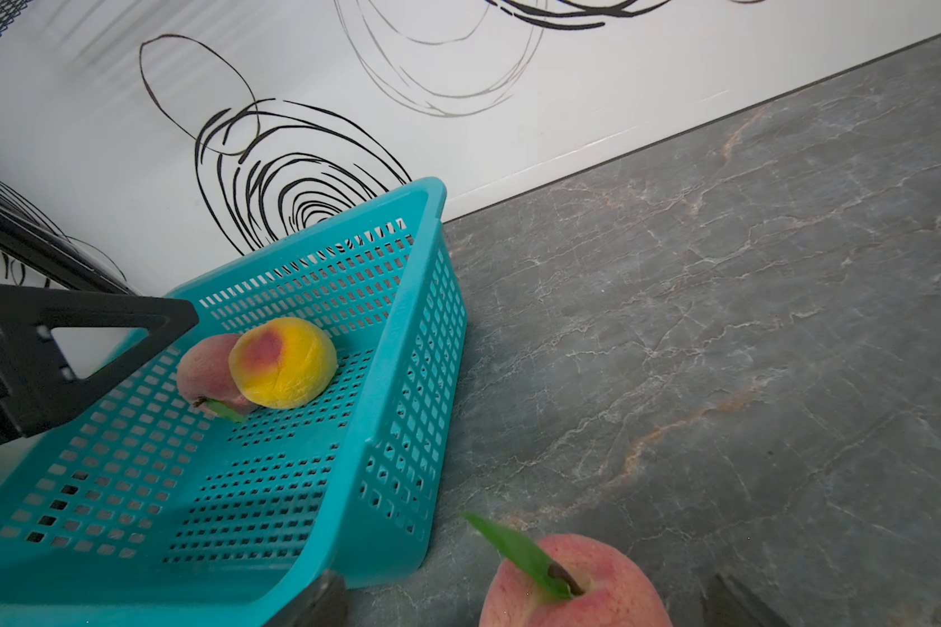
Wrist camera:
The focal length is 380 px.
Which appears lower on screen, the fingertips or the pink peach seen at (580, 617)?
the pink peach seen at (580, 617)

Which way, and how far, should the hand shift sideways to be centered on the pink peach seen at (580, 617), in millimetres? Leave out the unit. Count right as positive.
+17

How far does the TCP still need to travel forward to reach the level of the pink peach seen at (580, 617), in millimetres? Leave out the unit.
9

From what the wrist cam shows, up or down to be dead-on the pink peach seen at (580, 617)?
down

